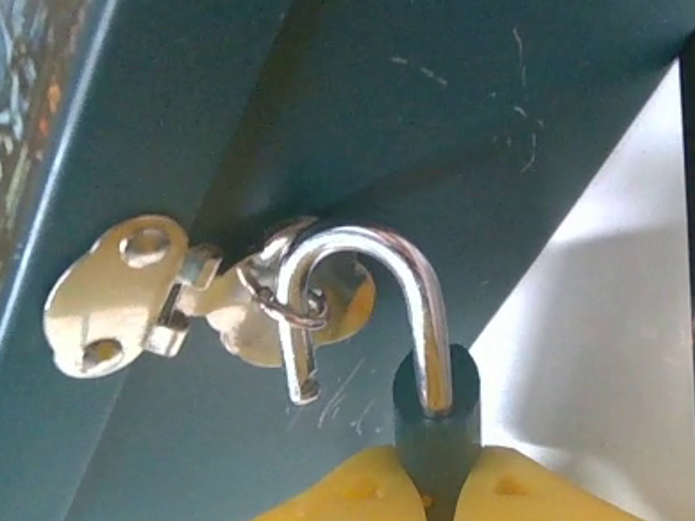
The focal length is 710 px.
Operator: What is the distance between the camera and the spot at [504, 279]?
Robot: 112 millimeters.
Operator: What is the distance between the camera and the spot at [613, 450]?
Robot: 98 millimeters.
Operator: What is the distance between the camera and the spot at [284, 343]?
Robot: 86 millimeters.
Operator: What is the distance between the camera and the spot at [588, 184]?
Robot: 106 millimeters.
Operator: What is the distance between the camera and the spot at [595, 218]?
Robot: 104 millimeters.
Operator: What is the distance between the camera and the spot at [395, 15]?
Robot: 69 millimeters.
